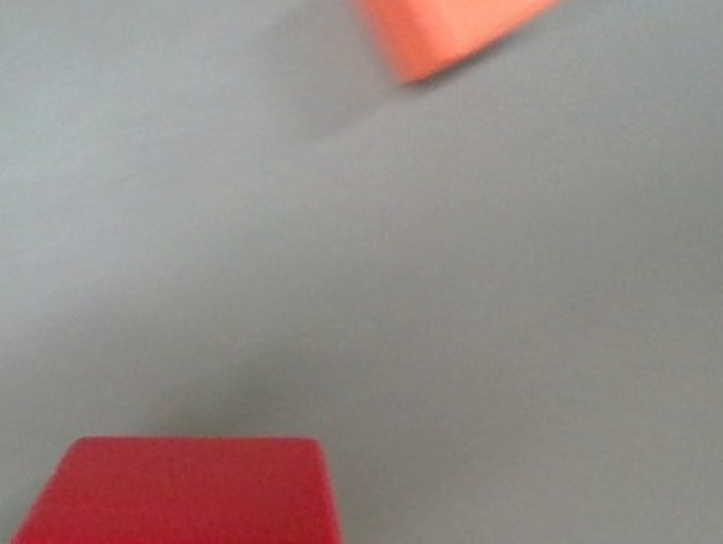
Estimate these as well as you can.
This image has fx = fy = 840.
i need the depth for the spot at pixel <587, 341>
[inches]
15.2 inches

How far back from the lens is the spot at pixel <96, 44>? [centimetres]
32.1 centimetres

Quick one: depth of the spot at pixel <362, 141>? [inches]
13.9 inches

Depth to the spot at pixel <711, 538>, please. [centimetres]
40.8 centimetres

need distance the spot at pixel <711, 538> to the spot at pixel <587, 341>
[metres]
0.114 metres

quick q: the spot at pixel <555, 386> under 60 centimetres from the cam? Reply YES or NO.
YES

